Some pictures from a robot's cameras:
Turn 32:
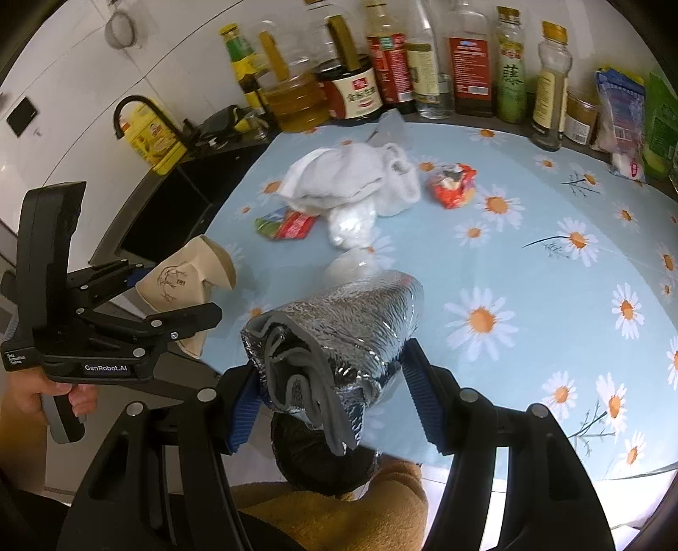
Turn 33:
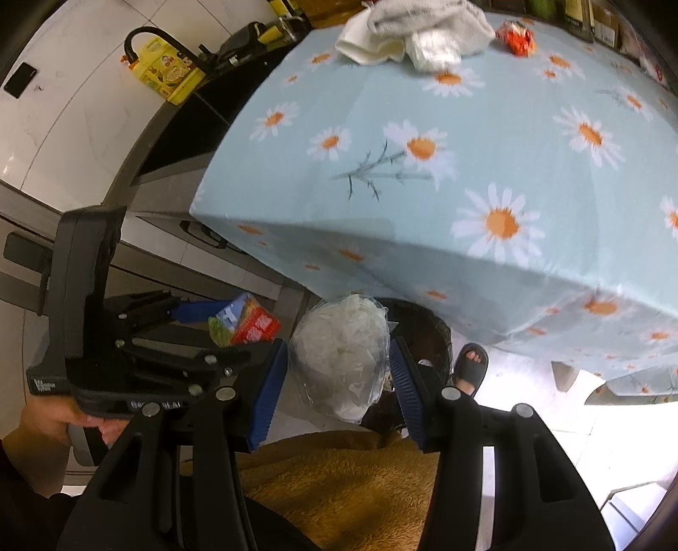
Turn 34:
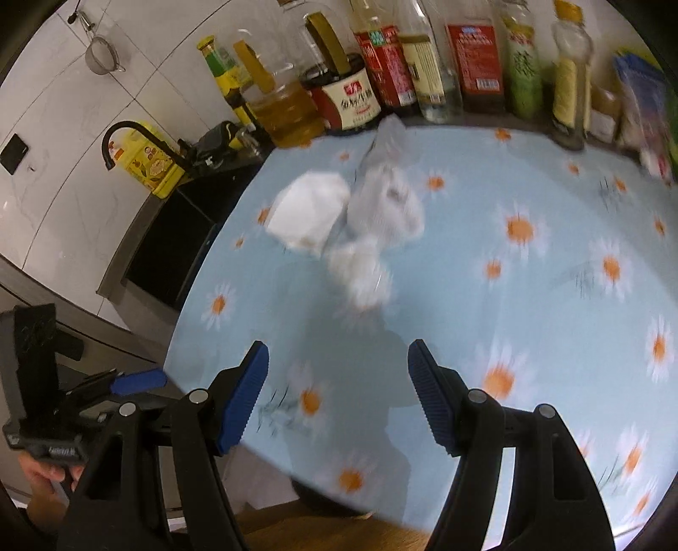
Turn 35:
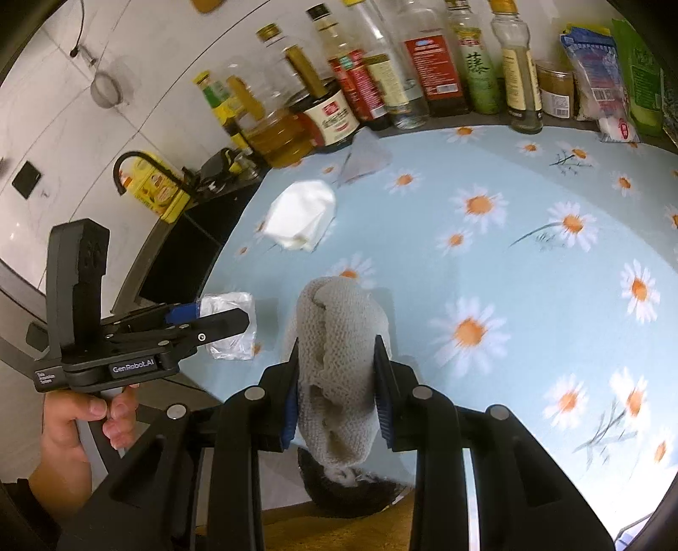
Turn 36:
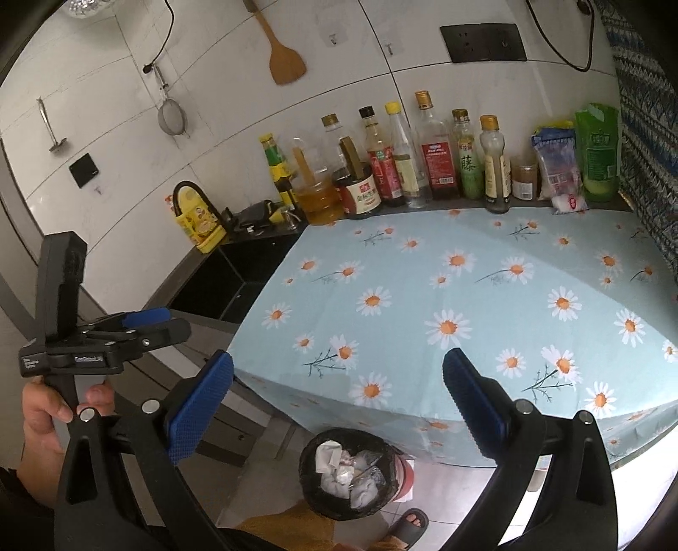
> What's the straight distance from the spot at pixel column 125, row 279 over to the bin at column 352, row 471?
34.6 in
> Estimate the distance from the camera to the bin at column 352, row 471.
20.9 in
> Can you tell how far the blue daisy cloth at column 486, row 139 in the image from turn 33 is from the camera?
5.4 in
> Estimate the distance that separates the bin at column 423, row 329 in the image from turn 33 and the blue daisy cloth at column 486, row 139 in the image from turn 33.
15.3 in
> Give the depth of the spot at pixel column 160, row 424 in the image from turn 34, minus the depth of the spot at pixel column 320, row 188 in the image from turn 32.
-5.9 in
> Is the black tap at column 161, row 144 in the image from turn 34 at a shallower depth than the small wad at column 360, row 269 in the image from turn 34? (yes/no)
no
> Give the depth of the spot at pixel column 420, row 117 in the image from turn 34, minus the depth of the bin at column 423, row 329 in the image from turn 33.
-6.1 in
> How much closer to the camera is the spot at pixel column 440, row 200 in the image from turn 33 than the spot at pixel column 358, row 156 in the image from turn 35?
6.4 in
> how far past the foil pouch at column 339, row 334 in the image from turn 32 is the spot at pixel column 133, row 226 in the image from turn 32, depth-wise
17.6 in
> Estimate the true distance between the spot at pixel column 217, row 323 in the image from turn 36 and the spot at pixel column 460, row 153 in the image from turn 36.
25.4 in
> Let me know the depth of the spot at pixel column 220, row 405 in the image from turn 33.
2.6 in
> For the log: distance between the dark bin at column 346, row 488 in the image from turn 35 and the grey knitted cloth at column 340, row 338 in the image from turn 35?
24.1 in
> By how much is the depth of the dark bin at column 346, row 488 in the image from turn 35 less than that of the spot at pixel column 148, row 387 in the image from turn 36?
8.6 in
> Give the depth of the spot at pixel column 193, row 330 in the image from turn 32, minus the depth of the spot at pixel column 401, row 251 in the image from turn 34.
-3.3 in
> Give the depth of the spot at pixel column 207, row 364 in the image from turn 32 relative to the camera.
10.2 in
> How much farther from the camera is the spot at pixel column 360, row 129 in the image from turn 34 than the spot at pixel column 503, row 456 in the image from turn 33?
11.2 in
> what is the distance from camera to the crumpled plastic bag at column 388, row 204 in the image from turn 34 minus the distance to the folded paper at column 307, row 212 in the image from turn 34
-2.7 in
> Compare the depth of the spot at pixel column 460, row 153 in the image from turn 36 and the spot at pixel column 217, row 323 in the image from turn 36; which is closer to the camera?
the spot at pixel column 460, row 153 in the image from turn 36
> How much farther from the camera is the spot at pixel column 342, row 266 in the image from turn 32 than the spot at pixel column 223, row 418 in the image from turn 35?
5.7 in
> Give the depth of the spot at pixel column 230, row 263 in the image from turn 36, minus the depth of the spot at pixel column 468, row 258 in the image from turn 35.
27.7 in
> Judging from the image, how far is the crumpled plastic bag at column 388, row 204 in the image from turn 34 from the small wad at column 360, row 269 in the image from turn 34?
2.1 in
